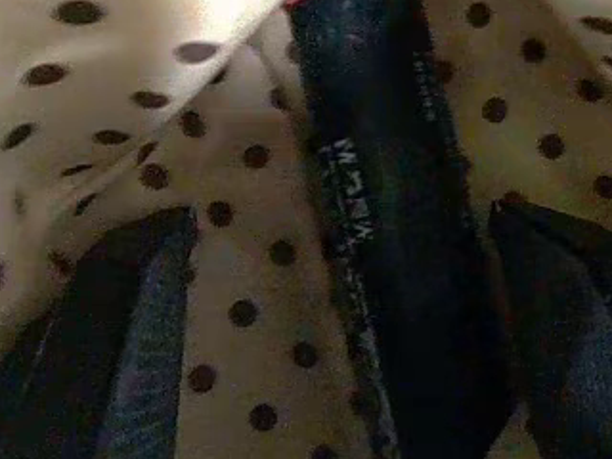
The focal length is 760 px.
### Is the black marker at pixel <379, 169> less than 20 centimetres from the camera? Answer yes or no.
Yes

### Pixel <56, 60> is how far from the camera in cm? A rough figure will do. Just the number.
7

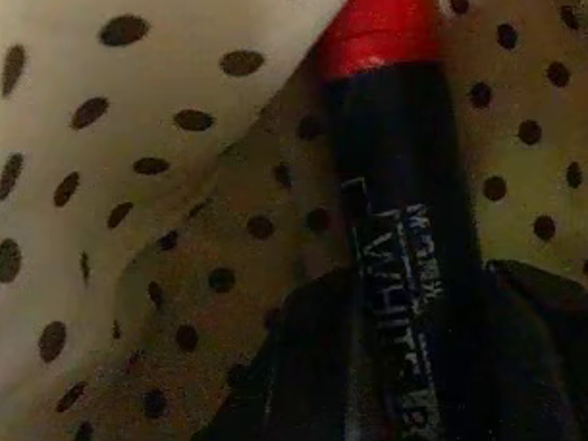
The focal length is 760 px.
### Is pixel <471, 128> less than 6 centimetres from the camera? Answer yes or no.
No

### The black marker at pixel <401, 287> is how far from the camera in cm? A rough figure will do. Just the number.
10

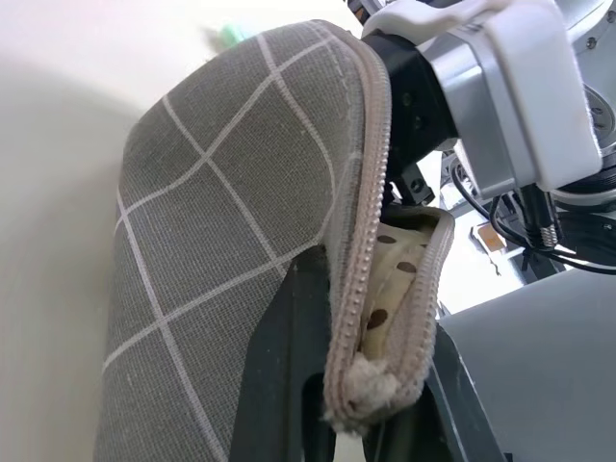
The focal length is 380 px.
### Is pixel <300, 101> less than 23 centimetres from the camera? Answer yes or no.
Yes

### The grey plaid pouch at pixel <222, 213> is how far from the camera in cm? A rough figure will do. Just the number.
11

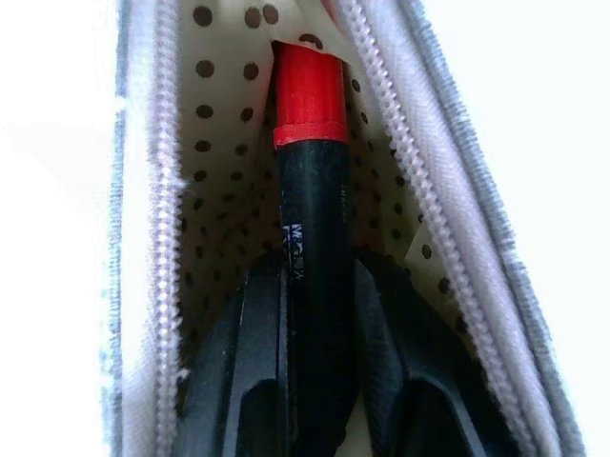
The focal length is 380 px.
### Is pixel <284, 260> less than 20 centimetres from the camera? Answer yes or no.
Yes

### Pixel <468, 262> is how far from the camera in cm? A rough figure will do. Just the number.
5

